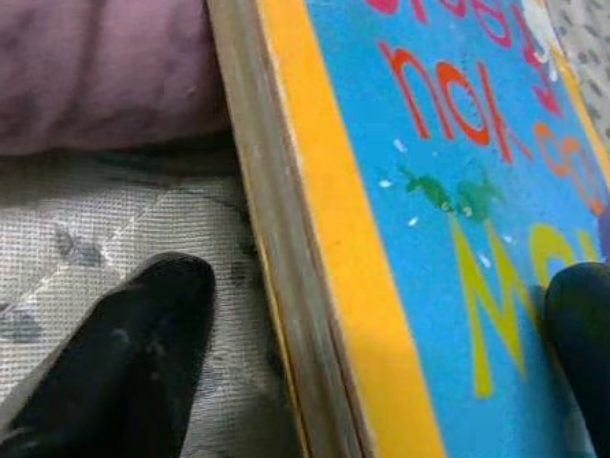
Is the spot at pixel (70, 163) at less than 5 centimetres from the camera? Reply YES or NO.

NO

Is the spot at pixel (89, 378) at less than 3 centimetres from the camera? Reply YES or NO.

NO

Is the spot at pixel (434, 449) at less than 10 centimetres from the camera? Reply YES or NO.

YES

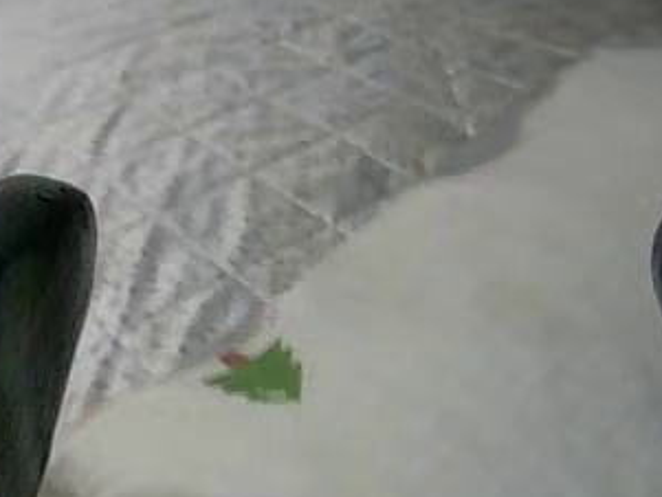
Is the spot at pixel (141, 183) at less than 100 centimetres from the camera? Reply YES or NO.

YES

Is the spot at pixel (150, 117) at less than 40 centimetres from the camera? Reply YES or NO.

NO

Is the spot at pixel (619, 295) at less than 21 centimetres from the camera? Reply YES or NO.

NO

